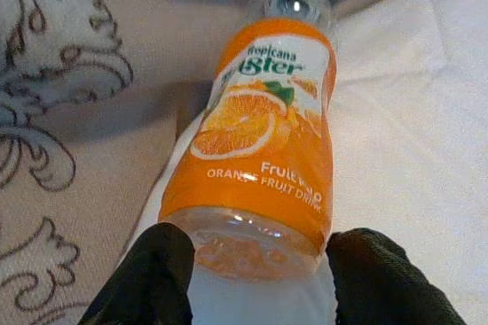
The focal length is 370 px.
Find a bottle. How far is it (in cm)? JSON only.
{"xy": [247, 192], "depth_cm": 10.6}
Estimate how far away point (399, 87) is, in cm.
18.9
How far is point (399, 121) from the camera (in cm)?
18.1
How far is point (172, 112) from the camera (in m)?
0.185
